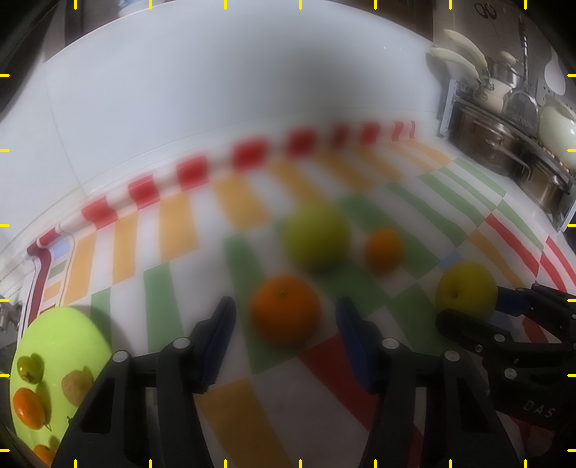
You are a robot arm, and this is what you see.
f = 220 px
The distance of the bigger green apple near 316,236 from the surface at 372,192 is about 5.2 inches.
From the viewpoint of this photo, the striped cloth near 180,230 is 8.0 inches away.
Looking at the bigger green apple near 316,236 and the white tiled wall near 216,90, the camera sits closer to the bigger green apple.
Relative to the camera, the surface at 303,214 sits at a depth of 5.8 inches.
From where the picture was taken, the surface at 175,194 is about 9.7 inches away.
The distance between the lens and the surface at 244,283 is 6.3 inches.
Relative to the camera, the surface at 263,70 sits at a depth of 8.2 inches.
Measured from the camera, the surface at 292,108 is 10.4 inches away.
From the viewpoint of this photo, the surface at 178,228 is 8.0 inches away.
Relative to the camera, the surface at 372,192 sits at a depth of 9.2 inches.
